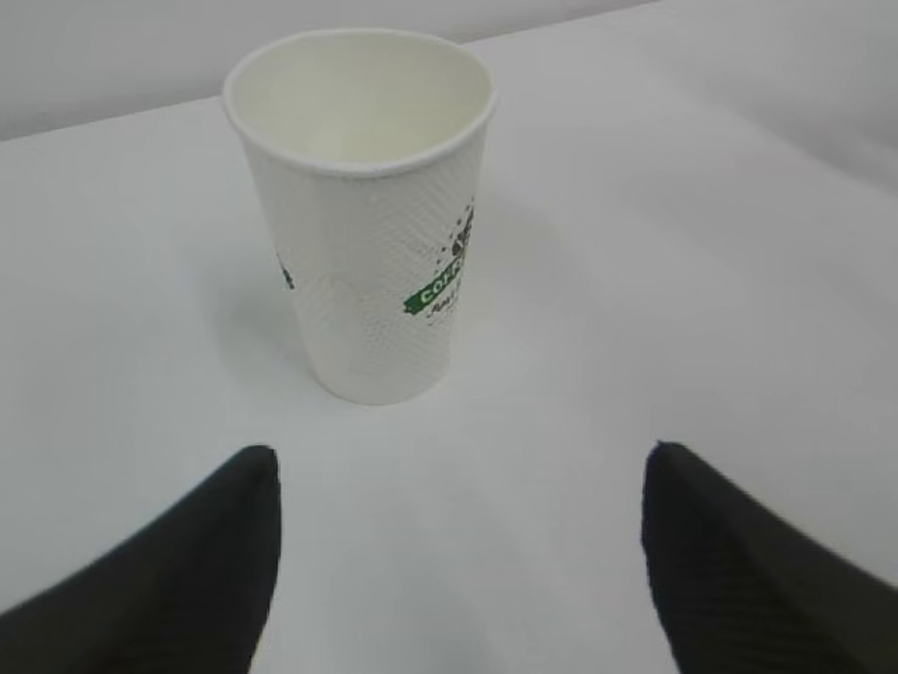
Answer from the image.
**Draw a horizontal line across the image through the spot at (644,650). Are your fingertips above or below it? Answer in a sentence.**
The fingertips appear above the spot at (644,650) in the image.

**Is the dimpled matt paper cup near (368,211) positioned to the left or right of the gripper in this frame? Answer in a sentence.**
The dimpled matt paper cup near (368,211) lies to the gripper's left.

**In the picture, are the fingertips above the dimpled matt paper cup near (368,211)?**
No.

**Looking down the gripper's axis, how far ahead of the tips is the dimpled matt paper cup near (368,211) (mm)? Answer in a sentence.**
The along-axis distance from the fingertips to the dimpled matt paper cup near (368,211) works out to 84 millimeters.

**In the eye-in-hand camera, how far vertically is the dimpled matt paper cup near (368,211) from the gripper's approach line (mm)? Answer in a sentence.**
In the eye-in-hand camera, the up/down gap between the gripper's aim and the dimpled matt paper cup near (368,211) is 35 millimeters up.

